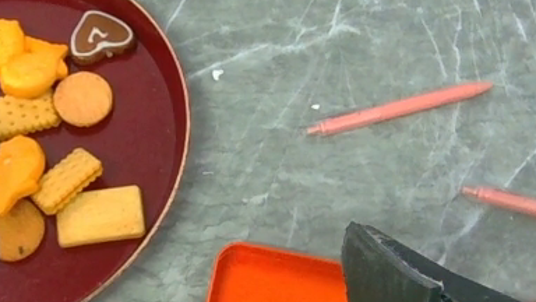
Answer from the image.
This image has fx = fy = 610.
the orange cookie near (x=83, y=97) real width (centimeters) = 4
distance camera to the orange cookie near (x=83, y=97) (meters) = 0.43
